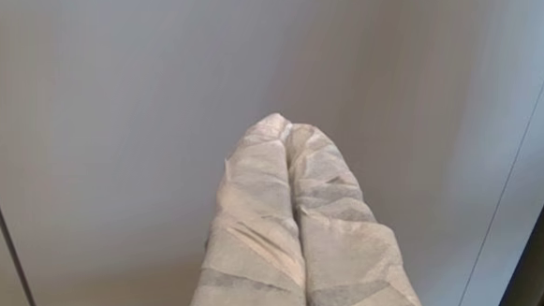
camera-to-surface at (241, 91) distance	40.5 centimetres
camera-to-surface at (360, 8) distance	40.1 centimetres
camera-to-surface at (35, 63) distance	33.4 centimetres
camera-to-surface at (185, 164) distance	42.6 centimetres
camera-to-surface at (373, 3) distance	40.2 centimetres
